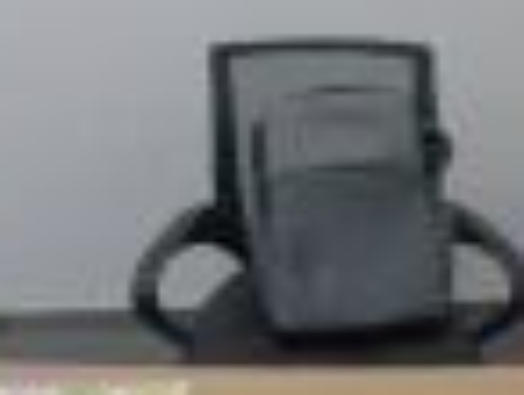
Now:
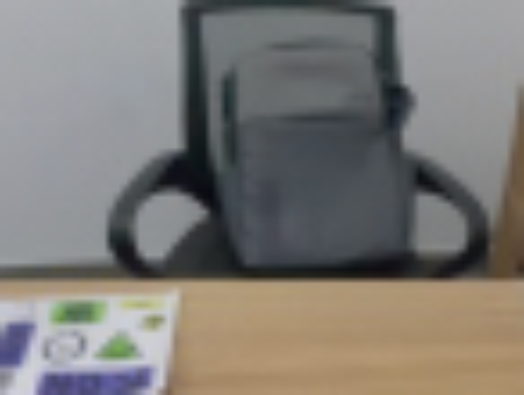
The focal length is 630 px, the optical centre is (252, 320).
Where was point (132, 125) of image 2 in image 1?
[162, 169]
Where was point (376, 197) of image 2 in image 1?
[414, 252]
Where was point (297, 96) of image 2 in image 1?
[330, 146]
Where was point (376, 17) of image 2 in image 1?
[413, 58]
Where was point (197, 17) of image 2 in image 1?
[226, 61]
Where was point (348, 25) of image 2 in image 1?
[383, 67]
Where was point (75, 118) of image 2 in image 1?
[106, 163]
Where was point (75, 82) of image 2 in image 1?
[105, 126]
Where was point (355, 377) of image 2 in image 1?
out of view
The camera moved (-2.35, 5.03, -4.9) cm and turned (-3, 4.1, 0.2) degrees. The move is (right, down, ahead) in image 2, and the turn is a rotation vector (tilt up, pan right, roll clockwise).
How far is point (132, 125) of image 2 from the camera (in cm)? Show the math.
Match in image 1: (162, 169)
Lens distortion: too large to triangulate
Depth ~ 162.9 cm
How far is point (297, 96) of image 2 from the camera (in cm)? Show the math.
Match in image 1: (330, 146)
Lens distortion: too large to triangulate
Depth ~ 106.1 cm
